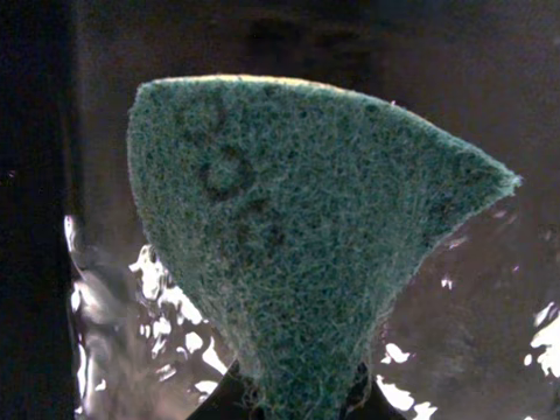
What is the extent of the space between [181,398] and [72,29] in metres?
0.12

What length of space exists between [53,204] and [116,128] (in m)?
0.03

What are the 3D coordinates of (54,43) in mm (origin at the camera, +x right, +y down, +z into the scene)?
(-61, -45, 104)

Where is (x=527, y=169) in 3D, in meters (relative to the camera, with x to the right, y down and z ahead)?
(0.076, -0.012, 0.112)

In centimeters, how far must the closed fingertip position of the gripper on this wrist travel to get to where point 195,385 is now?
6.2

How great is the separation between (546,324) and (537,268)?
2.2 cm

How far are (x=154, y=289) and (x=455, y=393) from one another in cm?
11.3

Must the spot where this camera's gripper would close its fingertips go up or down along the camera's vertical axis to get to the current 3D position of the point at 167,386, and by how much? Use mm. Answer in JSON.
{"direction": "down", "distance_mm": 30}

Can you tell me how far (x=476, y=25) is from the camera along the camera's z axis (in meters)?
0.10

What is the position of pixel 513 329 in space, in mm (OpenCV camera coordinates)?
(81, 42, 126)

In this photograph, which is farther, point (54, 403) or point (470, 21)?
point (54, 403)

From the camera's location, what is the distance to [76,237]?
12.4 centimetres

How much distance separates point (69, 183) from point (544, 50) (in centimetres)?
14.5

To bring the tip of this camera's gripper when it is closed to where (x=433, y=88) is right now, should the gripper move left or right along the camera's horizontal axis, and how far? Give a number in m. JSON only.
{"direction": "right", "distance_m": 0.041}

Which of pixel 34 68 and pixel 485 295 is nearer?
pixel 34 68

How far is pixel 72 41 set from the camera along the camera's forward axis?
0.354 feet

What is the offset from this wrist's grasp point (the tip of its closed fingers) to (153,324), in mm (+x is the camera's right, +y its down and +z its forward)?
(-47, 6, 37)

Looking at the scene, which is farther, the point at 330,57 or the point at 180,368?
the point at 180,368

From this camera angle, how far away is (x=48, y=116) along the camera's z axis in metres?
0.11

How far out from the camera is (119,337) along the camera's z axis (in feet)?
0.44

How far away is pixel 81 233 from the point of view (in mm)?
124

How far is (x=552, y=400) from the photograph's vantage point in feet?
0.44

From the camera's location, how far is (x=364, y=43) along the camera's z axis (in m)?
0.10

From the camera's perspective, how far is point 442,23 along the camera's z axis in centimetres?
10.3

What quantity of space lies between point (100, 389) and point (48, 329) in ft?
0.11
